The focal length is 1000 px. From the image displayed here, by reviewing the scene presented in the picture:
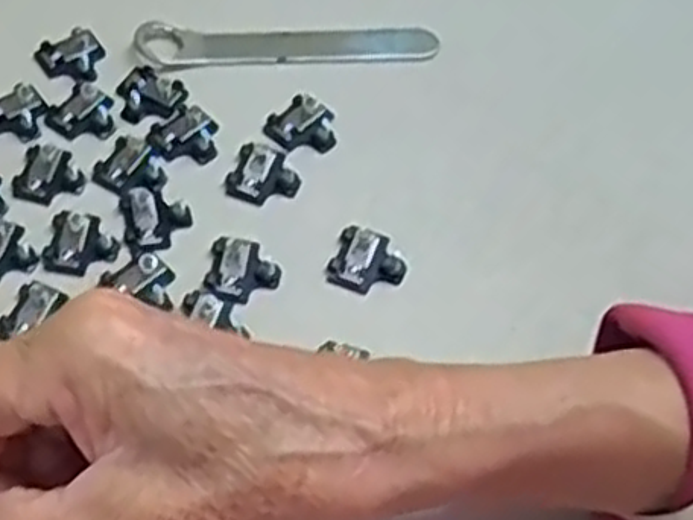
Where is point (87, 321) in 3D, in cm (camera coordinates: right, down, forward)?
(-5.7, 1.3, 21.3)

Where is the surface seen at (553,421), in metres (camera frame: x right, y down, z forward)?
(0.046, 0.038, 0.242)

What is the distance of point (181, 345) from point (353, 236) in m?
0.14

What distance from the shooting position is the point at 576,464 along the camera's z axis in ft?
0.83

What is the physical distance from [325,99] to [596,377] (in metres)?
0.17

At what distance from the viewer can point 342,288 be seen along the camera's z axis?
345mm

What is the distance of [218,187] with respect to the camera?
1.185 ft

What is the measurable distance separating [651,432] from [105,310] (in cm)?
13.1

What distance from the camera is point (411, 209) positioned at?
374 mm

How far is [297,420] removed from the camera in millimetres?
218

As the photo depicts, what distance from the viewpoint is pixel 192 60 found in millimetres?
393

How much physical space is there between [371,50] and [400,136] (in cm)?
3.8

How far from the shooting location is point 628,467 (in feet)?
0.85

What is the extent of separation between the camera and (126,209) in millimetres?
347

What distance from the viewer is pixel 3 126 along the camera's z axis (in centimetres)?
36.0

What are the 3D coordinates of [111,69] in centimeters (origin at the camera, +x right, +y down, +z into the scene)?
(-9.1, -7.3, 38.5)
